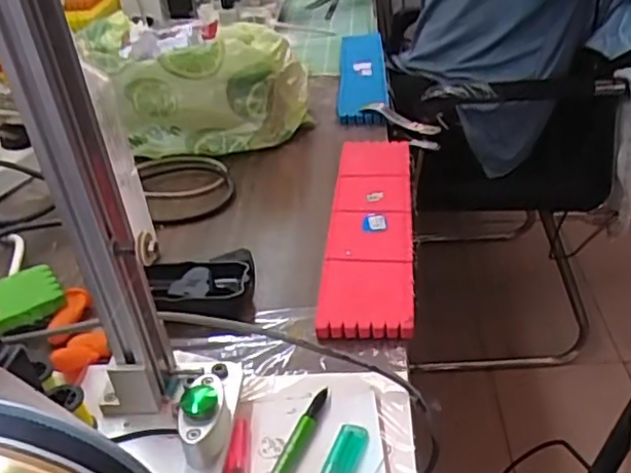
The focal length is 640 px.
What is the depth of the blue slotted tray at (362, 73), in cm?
95.8
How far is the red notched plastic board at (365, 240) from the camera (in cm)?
66.6
